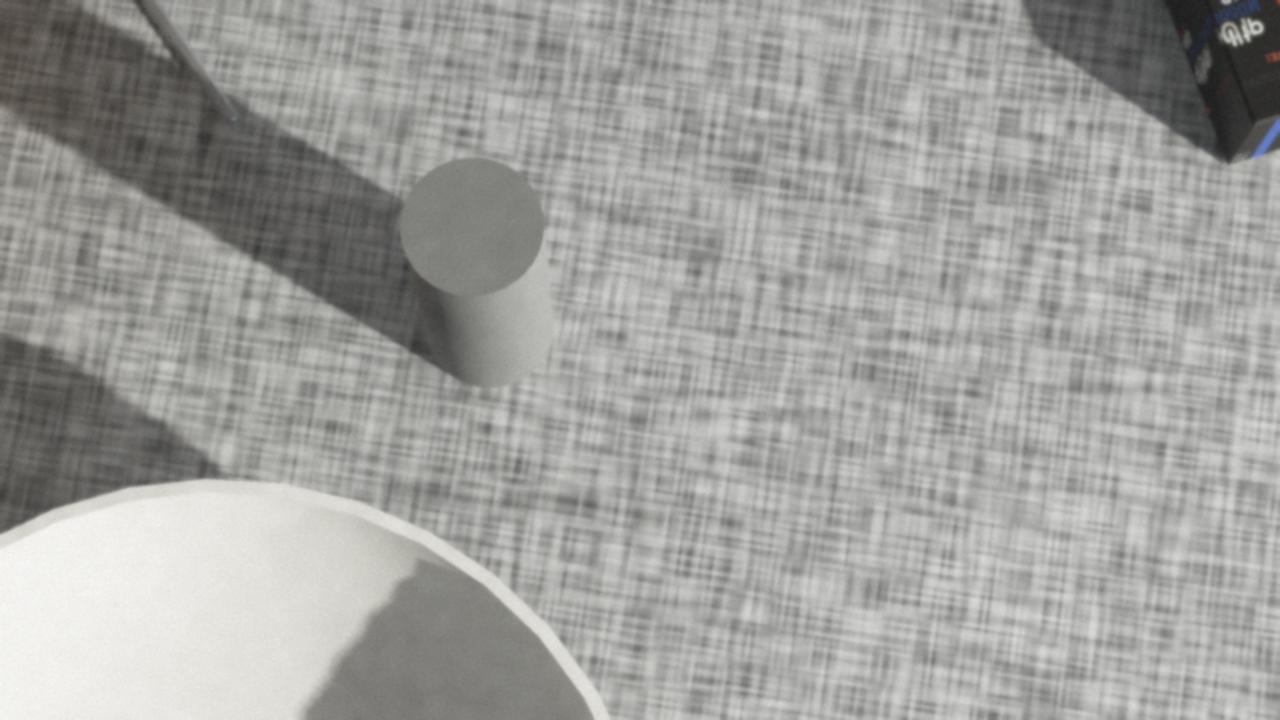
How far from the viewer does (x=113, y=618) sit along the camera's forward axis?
26.57 inches

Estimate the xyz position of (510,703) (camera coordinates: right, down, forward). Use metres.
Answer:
(-0.029, 0.077, 0.665)

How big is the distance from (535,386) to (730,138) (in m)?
0.078

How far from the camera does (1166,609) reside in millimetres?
697

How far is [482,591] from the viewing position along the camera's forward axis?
648mm

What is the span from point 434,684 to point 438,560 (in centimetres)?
4.0

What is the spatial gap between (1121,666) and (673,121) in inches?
6.67

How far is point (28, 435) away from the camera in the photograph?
70.6 centimetres

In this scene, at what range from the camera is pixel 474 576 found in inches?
25.33

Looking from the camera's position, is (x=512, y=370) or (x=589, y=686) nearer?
(x=589, y=686)

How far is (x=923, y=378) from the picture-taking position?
71.0cm

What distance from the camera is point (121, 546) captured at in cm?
66.3

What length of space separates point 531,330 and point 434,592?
2.50 inches

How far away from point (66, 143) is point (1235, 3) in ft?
0.927

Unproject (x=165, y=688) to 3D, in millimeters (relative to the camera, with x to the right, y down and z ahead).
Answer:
(-109, 76, 683)

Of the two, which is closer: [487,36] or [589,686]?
[589,686]

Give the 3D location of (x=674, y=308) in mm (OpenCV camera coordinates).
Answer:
(8, -12, 714)

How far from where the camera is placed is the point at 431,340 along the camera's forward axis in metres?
0.691

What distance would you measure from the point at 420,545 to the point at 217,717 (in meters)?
0.075

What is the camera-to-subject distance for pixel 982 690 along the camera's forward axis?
27.27 inches
